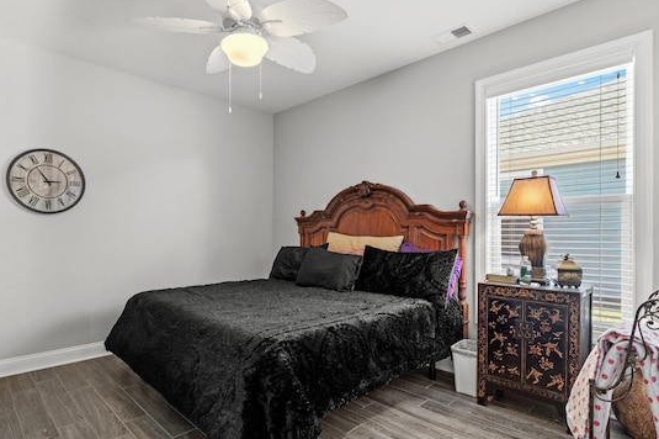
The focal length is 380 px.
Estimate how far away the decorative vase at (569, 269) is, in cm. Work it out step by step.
Edges: (568, 254), (568, 287)
True size ≈ 21.6 cm
Size in the image = 287 - 254 = 33 px
Distance from the camera = focal length * true size / size in the image = 380 * 21.6 / 33 = 248.7 cm
